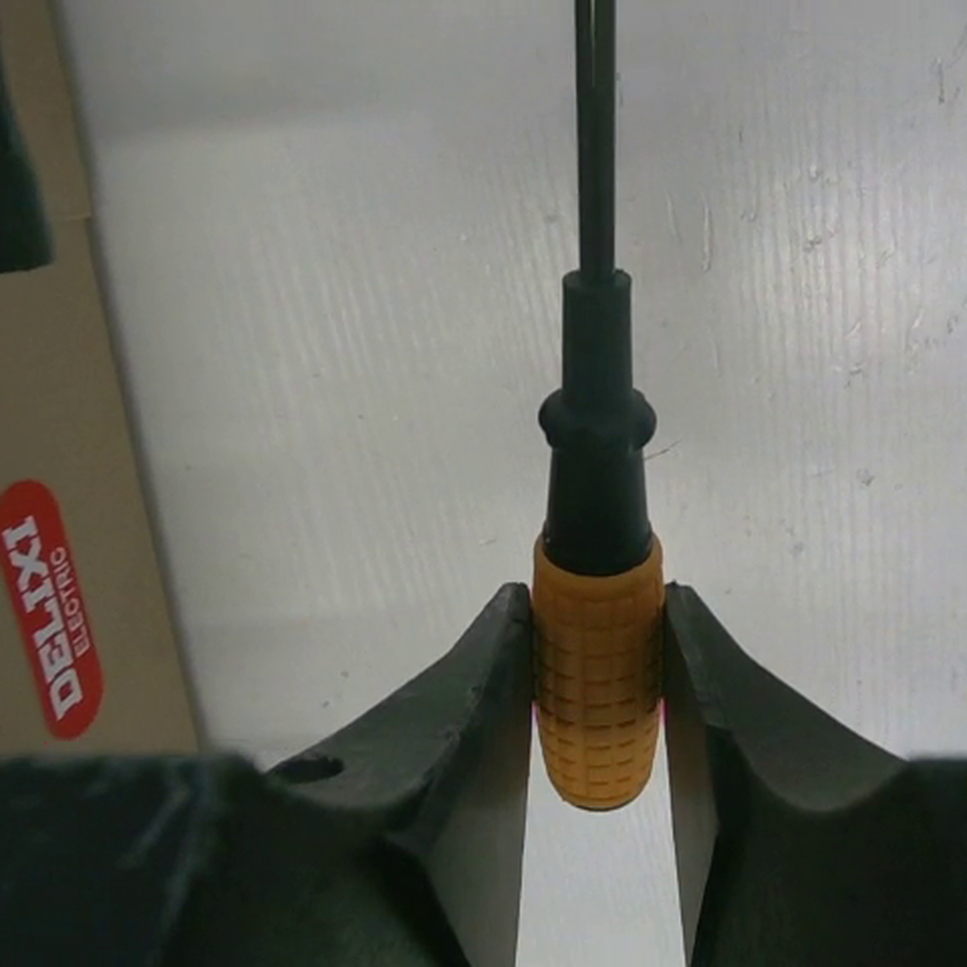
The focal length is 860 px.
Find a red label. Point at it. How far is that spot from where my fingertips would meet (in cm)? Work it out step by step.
Where the fingertips would meet: at (602, 591), depth ≈ 14.9 cm
Red label: at (47, 605), depth ≈ 23.6 cm
Forward = object depth - fingertip depth = 23.6 - 14.9 = 8.7 cm
Right of the fingertips ≈ -15.4 cm
Down from the fingertips ≈ 1.5 cm
Distance = sqrt(forward^2 + right^2 + down^2) = sqrt(8.7^2 + (-15.4)^2 + 1.5^2) = 17.8 cm
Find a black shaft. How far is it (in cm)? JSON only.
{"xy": [595, 121], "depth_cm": 10.2}
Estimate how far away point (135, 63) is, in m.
0.245
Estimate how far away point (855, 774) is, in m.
0.069
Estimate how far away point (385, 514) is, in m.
0.292
